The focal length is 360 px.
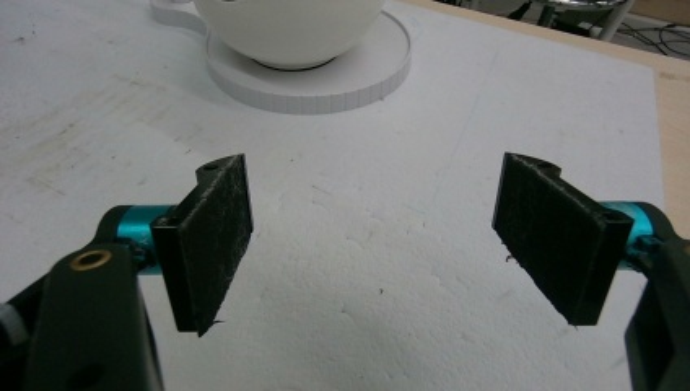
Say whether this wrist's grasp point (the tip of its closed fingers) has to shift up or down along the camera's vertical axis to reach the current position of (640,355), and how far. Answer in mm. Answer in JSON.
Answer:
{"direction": "down", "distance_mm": 24}

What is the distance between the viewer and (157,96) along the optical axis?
253 mm

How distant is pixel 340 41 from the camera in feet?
0.75

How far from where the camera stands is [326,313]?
156 mm

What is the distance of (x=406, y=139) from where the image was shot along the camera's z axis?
0.23m

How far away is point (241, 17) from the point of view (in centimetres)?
20.3

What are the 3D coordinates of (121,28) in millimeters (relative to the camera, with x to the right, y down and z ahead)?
(-202, -150, 317)

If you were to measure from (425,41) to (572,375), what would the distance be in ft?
0.89

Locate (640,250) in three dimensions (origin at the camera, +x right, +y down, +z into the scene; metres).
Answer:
(0.066, 0.012, 0.078)

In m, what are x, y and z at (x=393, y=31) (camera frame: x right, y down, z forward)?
(0.041, -0.138, 0.297)

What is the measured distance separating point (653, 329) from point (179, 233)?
9.2 cm

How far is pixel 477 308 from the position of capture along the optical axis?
15.8cm

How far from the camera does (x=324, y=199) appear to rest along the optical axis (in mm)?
197

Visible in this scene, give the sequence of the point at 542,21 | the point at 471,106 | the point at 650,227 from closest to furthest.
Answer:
the point at 650,227 < the point at 471,106 < the point at 542,21

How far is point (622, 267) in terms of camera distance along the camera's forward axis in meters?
0.08

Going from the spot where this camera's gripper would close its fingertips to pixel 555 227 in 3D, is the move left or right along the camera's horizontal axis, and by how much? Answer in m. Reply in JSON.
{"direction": "right", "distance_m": 0.042}

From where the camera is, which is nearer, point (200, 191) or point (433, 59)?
point (200, 191)

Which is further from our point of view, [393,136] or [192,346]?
[393,136]

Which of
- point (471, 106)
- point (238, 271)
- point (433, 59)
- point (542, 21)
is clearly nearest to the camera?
point (238, 271)

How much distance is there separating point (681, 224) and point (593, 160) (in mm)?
55

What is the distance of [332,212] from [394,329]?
68 millimetres

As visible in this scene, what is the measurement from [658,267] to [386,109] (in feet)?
0.65

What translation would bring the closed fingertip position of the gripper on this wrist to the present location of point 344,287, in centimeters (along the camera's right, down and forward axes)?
(-0.9, 3.6, 5.1)

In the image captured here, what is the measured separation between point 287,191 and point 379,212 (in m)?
0.05

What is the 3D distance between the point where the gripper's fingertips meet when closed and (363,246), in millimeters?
68

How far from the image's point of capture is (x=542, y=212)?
90 mm

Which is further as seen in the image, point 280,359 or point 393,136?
point 393,136
